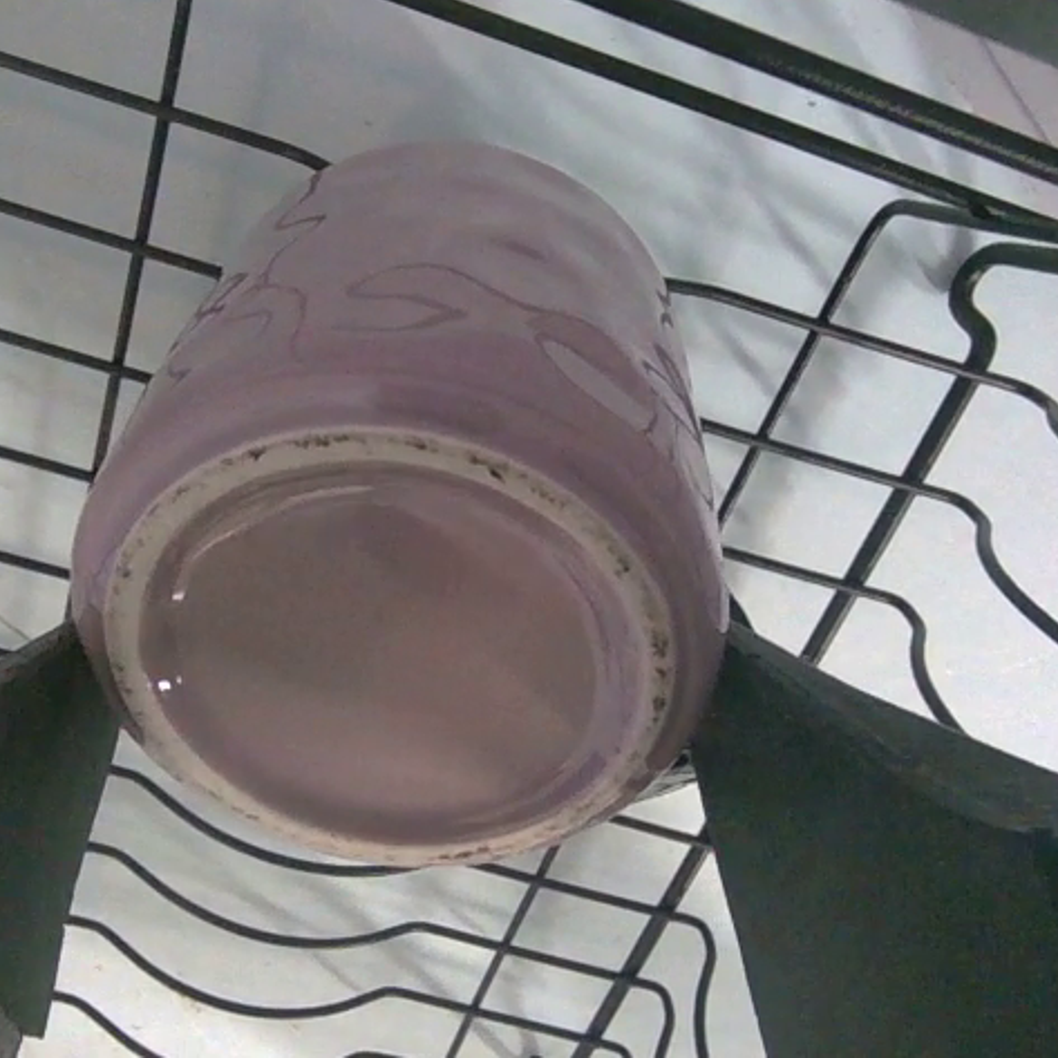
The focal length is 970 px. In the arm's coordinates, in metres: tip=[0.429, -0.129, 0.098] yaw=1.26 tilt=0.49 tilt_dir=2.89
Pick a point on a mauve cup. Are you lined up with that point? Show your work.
Mauve cup: pixel (399, 598)
Where the gripper would land: (400, 630)
Offset right in the image: about 0.001 m
Offset up in the image: about 0.022 m
Image right, in the arm's axes = (cos(yaw), sin(yaw)) = (cos(1.26), sin(1.26)) = (0.306, 0.952)
Image up, in the arm's axes = (-sin(yaw), cos(yaw)) = (-0.952, 0.306)
Move = offset right * image right + offset up * image up = 0.001 * (0.306, 0.952) + 0.022 * (-0.952, 0.306) = (-0.021, 0.008) m
Target = tip + move = (0.429, -0.129) + (-0.021, 0.008) = (0.408, -0.121) m
Length of the move = sqrt((-0.021)^2 + 0.008^2) = 0.022 m
Lined up (within 0.02 m)? 0.022 >= 0.02, so no
